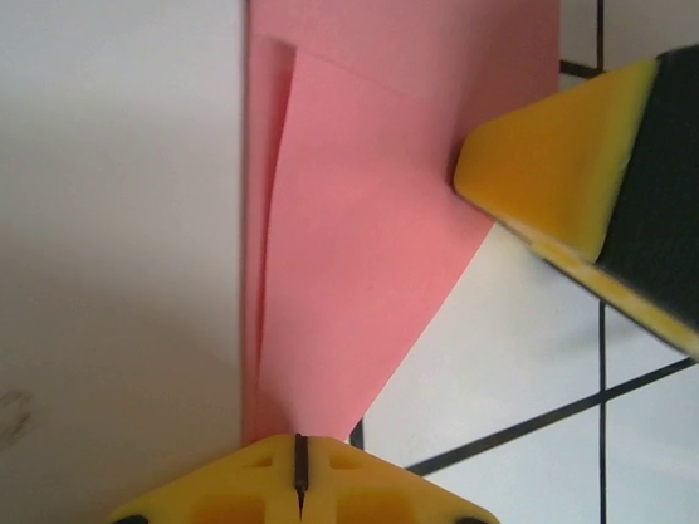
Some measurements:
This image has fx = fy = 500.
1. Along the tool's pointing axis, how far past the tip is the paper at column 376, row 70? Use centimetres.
4.5
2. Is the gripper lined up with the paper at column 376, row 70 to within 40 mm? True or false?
false
